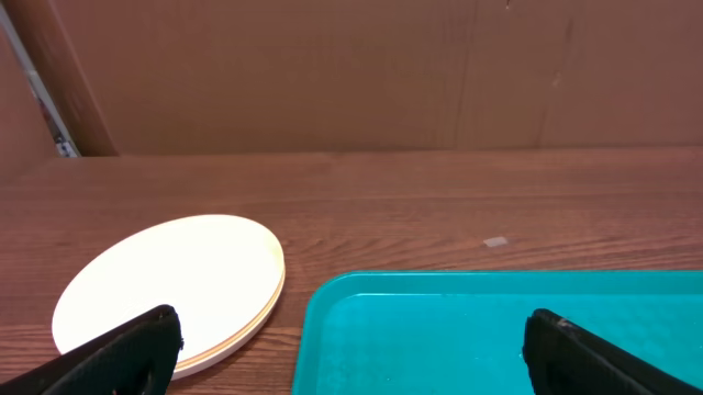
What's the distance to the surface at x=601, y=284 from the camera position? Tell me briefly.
319 millimetres.
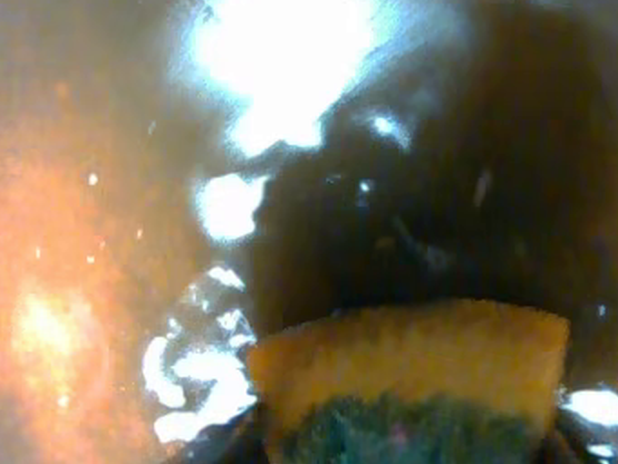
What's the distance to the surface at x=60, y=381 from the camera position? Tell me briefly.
121 millimetres.
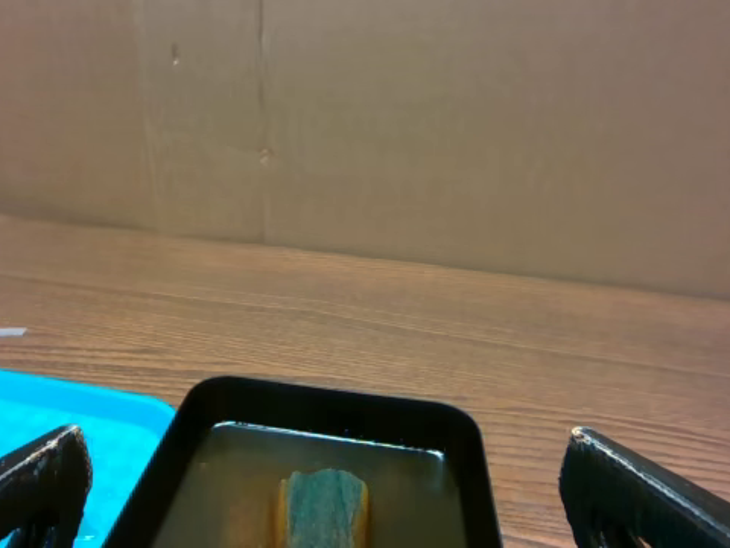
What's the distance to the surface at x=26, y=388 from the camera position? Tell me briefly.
341 millimetres.
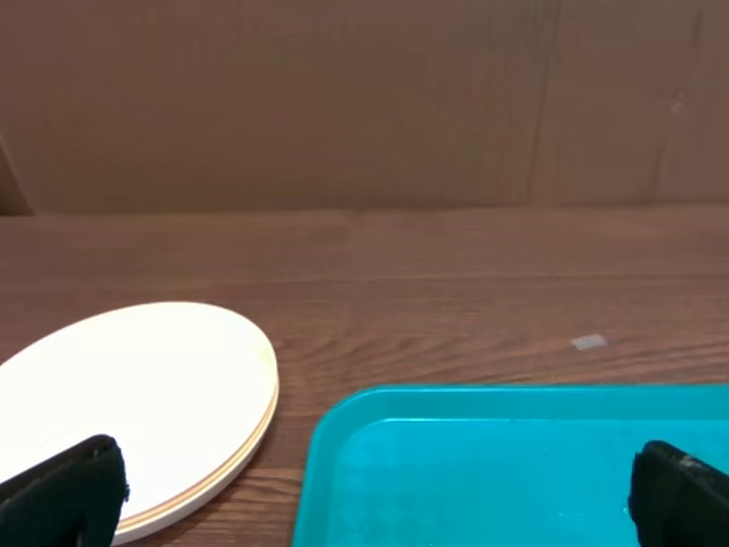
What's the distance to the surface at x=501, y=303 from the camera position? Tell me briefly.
436 millimetres.
